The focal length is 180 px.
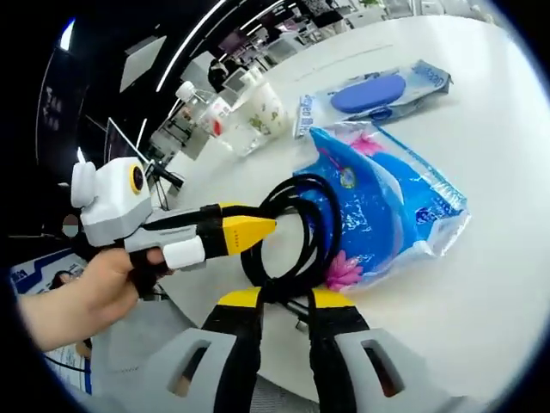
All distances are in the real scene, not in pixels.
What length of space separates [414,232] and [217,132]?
29.7cm

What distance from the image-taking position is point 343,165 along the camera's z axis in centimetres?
13.4

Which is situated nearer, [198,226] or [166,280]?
[198,226]

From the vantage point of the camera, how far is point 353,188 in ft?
0.41

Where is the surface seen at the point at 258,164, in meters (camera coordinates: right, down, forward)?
(-0.039, -0.069, 0.271)

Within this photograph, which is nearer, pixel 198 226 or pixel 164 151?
pixel 198 226

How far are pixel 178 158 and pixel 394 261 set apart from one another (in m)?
2.18

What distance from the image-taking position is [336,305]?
0.269 ft

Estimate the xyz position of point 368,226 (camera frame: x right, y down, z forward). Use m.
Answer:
(0.055, 0.011, 0.109)

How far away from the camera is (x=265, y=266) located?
16.2 centimetres

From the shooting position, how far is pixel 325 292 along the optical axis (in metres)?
0.10

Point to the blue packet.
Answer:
[387,202]

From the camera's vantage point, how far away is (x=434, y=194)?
0.301ft

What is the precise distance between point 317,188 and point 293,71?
1.839ft

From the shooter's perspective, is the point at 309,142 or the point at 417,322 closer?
the point at 417,322

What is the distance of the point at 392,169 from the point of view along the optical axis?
0.12 metres

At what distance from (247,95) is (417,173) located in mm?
271

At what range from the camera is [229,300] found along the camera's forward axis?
0.294 ft
